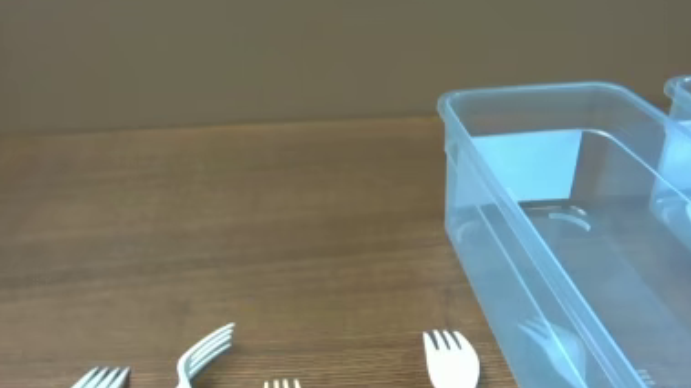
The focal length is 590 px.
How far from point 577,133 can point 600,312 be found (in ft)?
0.442

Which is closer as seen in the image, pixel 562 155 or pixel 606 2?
pixel 562 155

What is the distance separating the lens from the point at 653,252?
41.0 cm

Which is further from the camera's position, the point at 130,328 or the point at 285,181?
the point at 285,181

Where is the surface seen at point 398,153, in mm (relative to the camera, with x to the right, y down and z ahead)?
(49, -36, 554)

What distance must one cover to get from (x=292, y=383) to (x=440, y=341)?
88 mm

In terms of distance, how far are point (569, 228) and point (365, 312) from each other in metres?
0.178

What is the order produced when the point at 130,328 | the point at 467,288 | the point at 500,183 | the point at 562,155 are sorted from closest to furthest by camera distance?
the point at 500,183 < the point at 130,328 < the point at 467,288 < the point at 562,155

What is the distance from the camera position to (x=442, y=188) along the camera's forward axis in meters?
0.498

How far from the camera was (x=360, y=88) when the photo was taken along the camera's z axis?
2.030 ft

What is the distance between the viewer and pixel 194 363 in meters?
0.329

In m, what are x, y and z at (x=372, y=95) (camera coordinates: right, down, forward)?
(0.028, -0.100, 0.623)

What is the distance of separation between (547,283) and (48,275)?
337mm

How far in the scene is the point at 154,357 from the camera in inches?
13.24

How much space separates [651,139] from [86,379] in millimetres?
377

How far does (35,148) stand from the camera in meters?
0.590

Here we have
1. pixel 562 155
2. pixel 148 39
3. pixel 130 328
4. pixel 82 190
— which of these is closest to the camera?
pixel 130 328

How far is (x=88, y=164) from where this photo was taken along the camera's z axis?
55.5 cm

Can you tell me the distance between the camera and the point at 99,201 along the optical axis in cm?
49.7

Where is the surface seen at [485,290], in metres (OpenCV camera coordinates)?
(0.085, 0.059, 0.357)

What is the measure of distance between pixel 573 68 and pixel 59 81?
51.9cm

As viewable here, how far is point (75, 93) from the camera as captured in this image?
0.603 m

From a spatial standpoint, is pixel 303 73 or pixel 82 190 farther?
pixel 303 73
